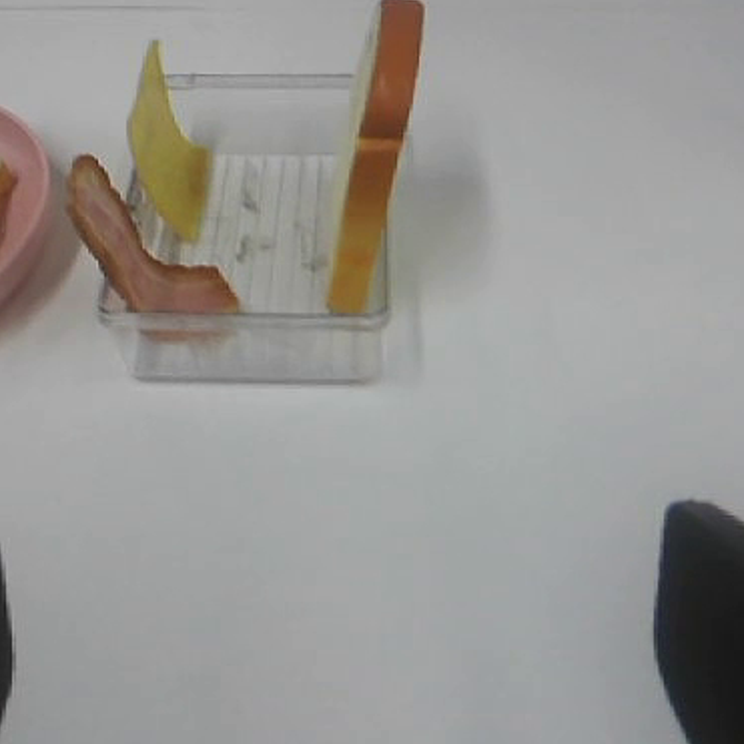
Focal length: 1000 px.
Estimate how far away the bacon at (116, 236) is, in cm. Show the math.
Actual size: about 8.2 cm
Edges: (68, 193), (199, 311)
Size in pixels = sqrt((199 - 68)^2 + (311 - 193)^2) = 176 px
Depth = focal length * actual size / size in pixels = 1000 * 8.2 / 176 = 46.6 cm
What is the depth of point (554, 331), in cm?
49.2
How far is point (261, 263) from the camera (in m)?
0.532
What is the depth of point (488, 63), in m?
0.646
